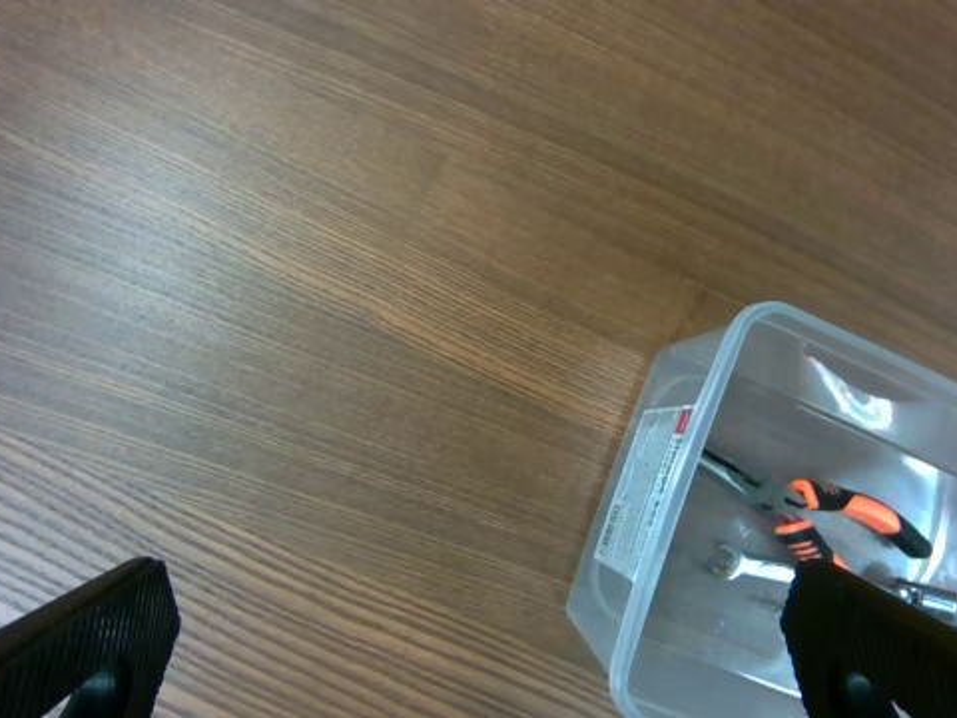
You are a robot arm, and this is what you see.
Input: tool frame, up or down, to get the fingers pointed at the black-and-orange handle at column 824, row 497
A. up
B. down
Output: B
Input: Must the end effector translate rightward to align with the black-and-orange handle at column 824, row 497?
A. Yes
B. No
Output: A
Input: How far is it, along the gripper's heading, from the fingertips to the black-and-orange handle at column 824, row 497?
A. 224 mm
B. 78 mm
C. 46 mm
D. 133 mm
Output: A
